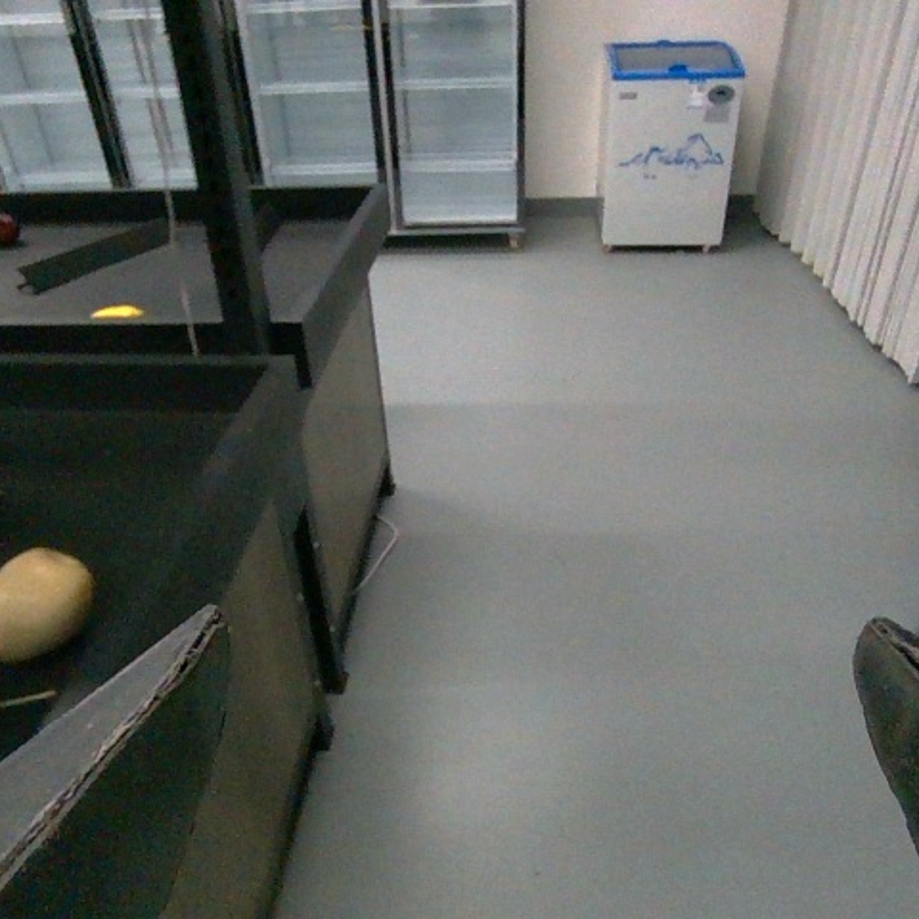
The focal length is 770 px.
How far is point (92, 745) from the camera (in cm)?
7.2
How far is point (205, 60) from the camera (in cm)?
83.8
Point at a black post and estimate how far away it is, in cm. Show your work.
Position in the image: (251, 314)
Opposite edges: (197, 180), (244, 171)
Apparent span = sqrt((244 - 197)^2 + (180 - 171)^2) = 48 px
Real span ≈ 5.6 cm
Depth = focal length * real span / apparent span = 770 * 5.6 / 48 = 89.8 cm
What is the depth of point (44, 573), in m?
0.655
